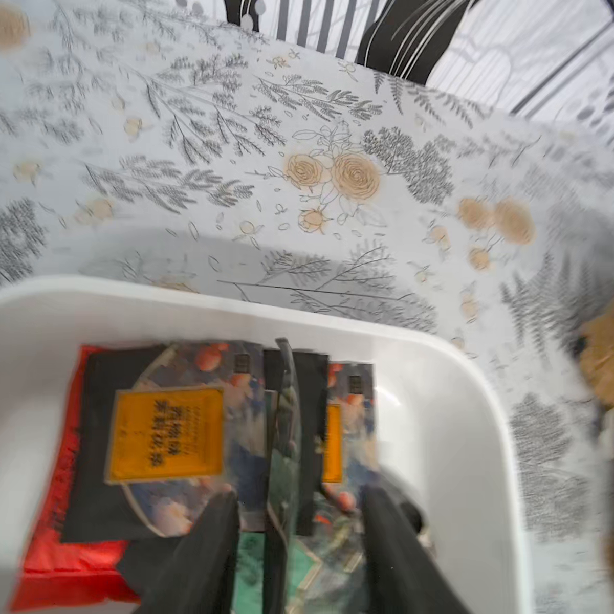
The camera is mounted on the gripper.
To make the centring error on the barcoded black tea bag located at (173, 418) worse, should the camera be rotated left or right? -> Right.
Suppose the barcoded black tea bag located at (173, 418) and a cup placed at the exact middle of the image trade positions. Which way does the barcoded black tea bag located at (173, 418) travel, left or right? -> Right.
